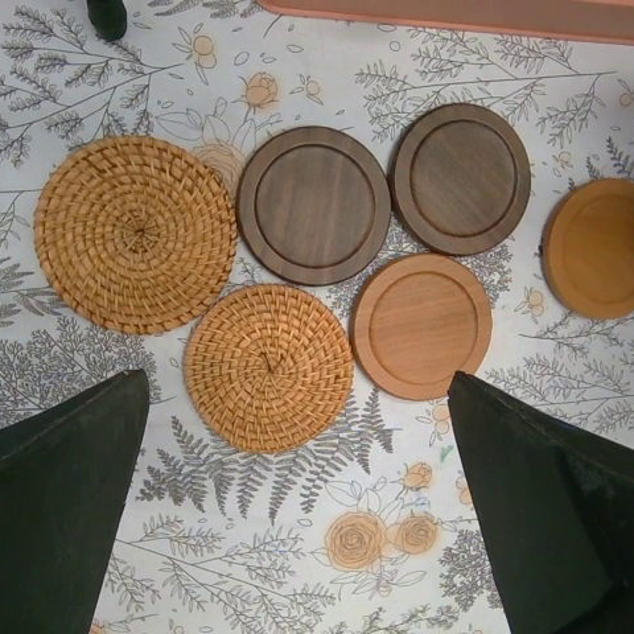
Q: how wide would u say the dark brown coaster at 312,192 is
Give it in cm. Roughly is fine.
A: 9cm, roughly.
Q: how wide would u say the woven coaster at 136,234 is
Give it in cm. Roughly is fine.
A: 11cm, roughly.
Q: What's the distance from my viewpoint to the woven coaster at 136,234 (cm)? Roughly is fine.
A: It's roughly 28cm from the lens.
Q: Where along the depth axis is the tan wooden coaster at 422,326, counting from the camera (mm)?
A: Roughly 314mm from the viewpoint.
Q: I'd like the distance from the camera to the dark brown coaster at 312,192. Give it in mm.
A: 294mm from the camera.
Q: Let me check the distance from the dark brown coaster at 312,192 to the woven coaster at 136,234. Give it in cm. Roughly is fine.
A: My estimate is 10cm.
